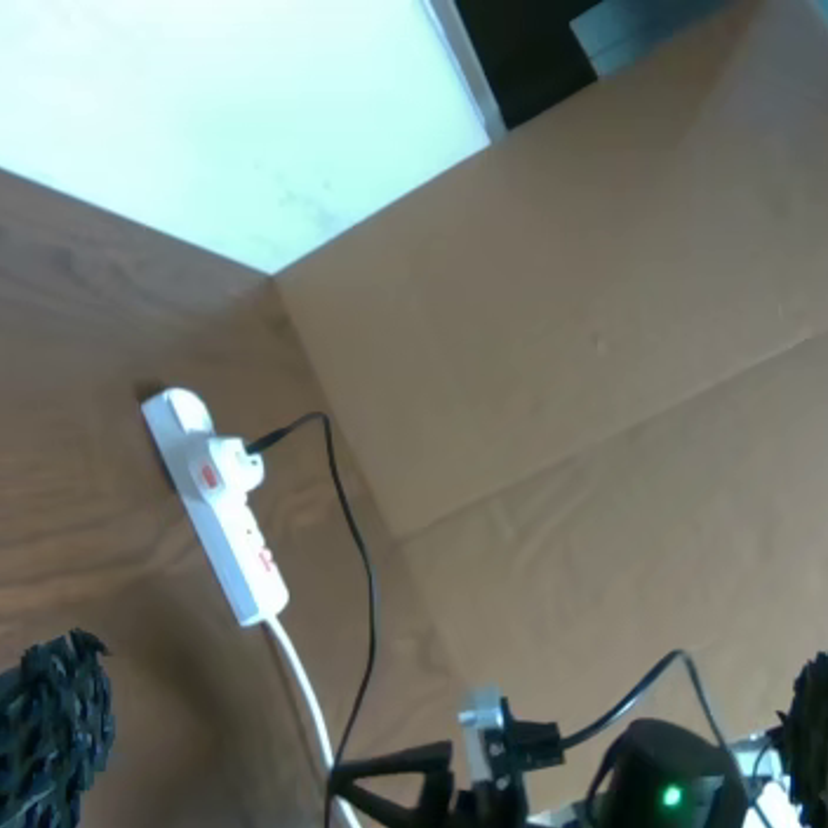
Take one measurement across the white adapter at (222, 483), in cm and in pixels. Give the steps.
Physical size: about 20.5 cm
Edge pixels: (178, 389), (281, 609)
Size in pixels = sqrt((281 - 178)^2 + (609 - 389)^2) = 243 px
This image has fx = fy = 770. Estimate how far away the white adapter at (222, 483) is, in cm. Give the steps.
Distance = focal length * physical size / size in pixels = 770 * 20.5 / 243 = 65.0 cm
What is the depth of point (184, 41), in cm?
58.2
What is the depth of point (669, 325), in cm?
94.3
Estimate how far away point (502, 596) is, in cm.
101.4
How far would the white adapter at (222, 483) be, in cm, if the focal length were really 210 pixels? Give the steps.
Distance = focal length * physical size / size in pixels = 210 * 20.5 / 243 = 17.7 cm
